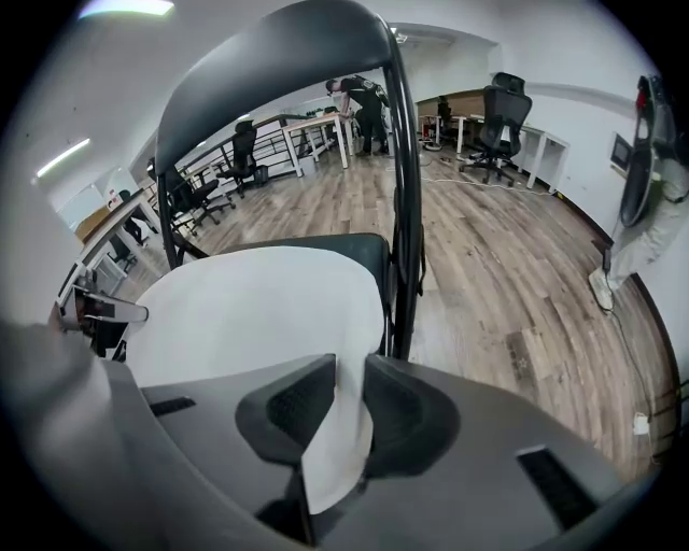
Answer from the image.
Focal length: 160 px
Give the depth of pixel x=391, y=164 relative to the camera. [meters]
In this image, the depth of pixel x=391, y=164 is roughly 1.912 meters.
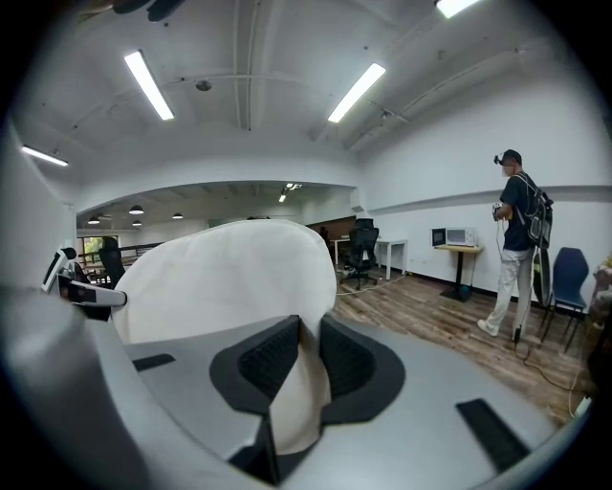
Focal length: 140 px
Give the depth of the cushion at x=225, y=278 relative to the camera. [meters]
In this image, the depth of the cushion at x=225, y=278 is roughly 0.149 meters.
